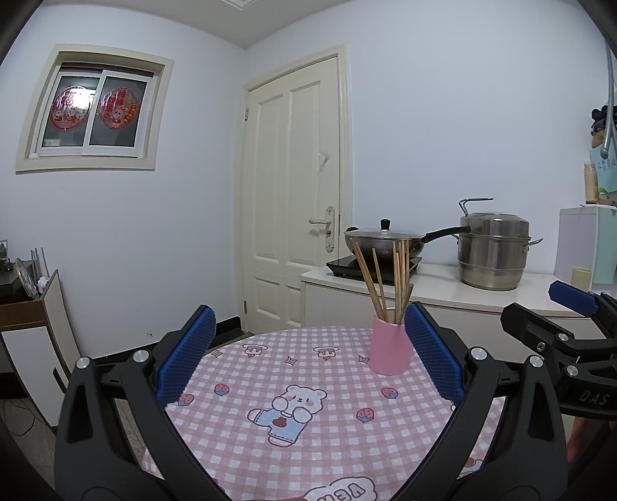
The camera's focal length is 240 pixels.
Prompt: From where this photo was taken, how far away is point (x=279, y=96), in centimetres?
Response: 148

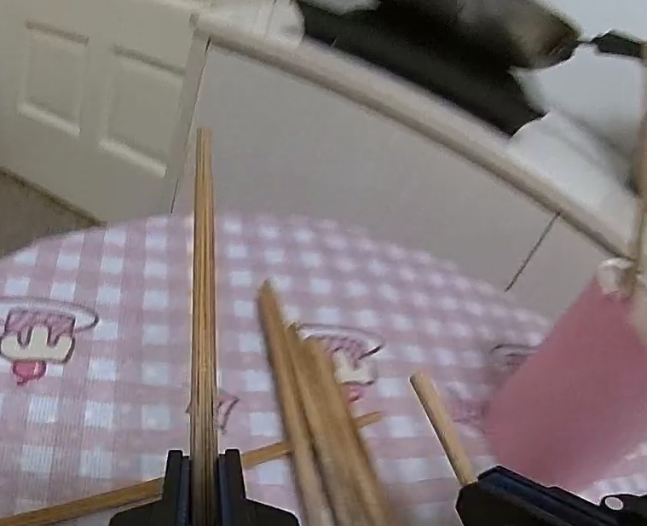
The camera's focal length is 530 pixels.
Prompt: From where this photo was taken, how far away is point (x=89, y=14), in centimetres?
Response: 107

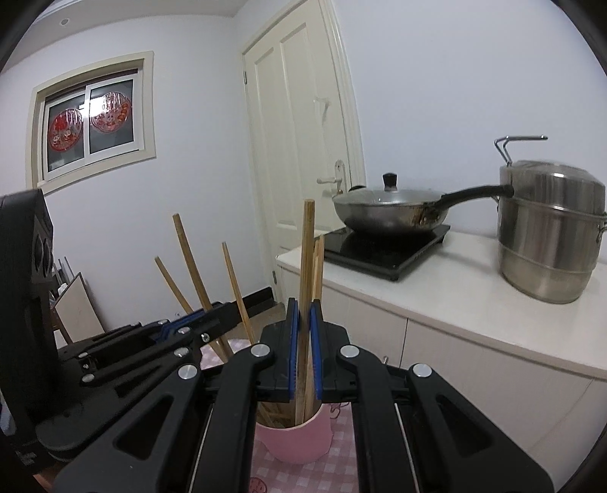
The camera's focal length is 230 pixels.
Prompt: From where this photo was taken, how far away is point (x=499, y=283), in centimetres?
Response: 34

